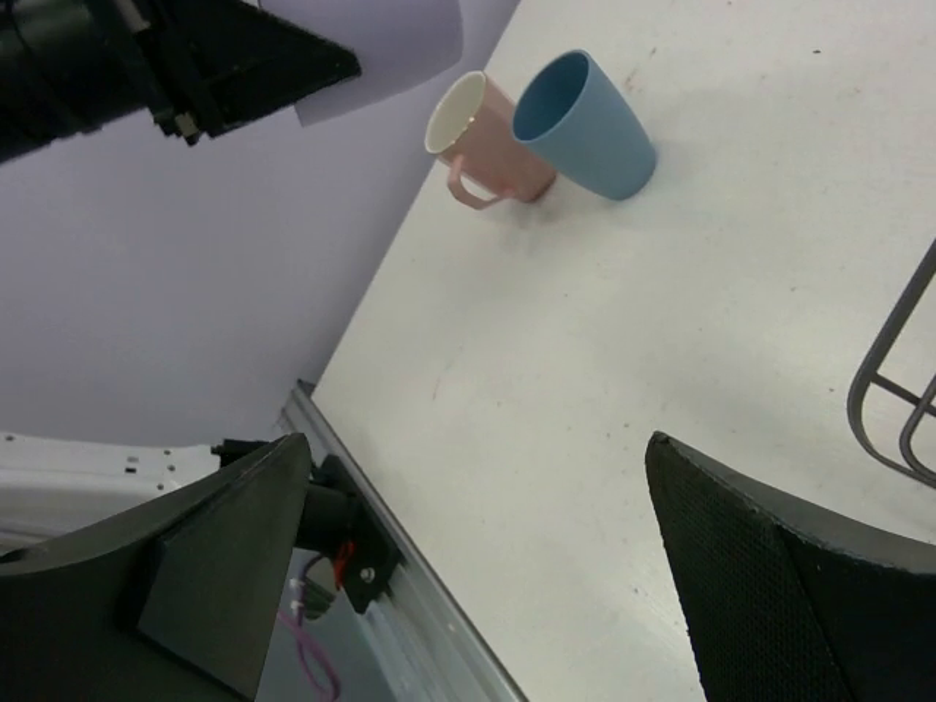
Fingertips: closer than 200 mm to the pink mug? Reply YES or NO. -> NO
